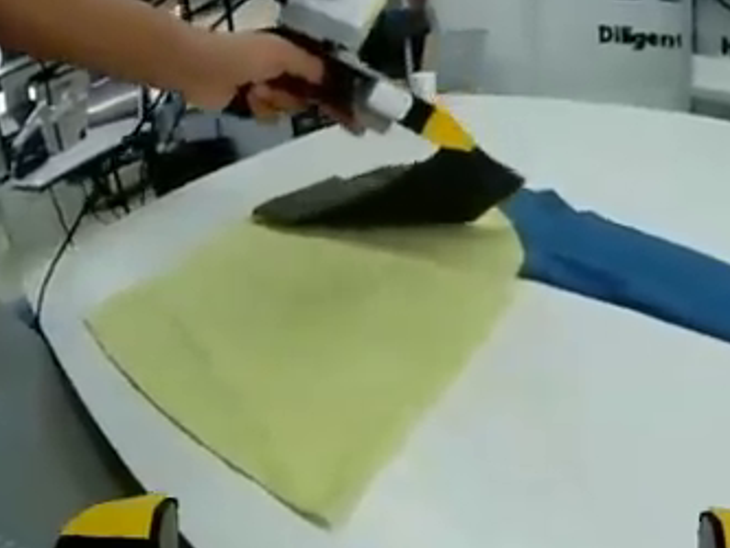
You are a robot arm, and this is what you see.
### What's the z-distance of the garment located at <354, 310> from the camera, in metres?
approx. 0.347 m

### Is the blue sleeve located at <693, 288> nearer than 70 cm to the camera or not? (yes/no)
yes

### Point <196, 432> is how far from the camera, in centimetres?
approx. 25.9 cm

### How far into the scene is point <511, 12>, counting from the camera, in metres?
approx. 2.257 m

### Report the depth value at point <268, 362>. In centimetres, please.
approx. 30.9 cm

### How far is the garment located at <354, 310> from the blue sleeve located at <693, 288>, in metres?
approx. 0.264 m

